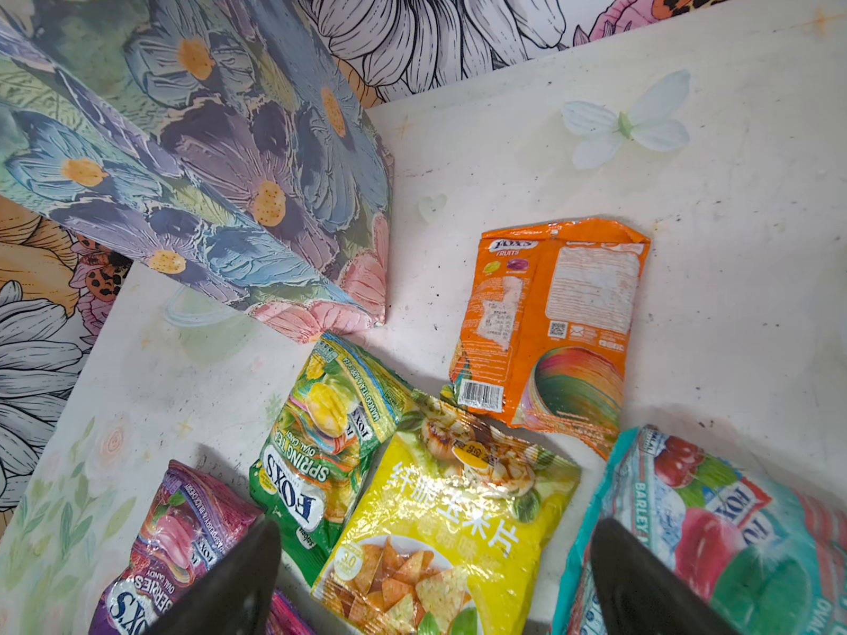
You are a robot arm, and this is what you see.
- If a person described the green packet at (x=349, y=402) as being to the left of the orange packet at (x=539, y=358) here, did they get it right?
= yes
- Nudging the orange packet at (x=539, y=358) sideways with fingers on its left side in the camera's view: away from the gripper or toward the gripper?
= away from the gripper
